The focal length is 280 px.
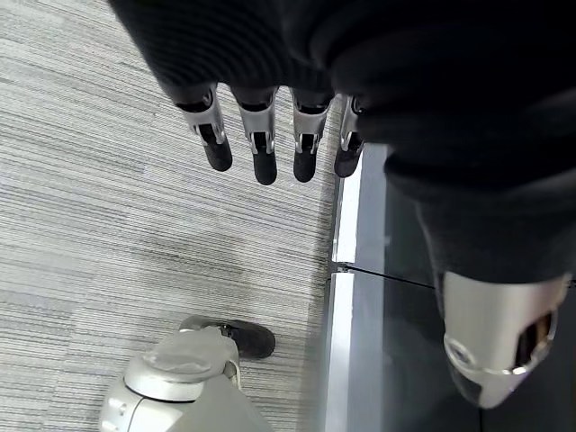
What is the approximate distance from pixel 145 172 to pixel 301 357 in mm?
494

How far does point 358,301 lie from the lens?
1.603 ft

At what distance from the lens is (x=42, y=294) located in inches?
18.71

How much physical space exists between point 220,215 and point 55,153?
0.32 meters

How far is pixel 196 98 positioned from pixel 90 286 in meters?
0.53

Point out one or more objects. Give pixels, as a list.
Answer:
- floor [108, 226]

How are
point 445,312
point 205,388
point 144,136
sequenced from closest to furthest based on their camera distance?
point 445,312, point 205,388, point 144,136

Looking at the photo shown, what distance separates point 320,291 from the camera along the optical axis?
0.63m

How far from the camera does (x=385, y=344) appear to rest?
48.4 cm

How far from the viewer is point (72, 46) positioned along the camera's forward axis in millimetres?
576

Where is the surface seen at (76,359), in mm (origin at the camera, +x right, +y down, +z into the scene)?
(-365, 213, 473)

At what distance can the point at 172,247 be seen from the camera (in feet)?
1.82

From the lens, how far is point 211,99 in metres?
0.12

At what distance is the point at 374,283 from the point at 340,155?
0.38m

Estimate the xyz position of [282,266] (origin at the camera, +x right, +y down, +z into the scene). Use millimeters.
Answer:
(-26, 76, 618)

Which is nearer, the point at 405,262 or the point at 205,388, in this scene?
the point at 205,388

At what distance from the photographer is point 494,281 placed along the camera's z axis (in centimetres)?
6.1

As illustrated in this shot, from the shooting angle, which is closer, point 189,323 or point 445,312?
point 445,312
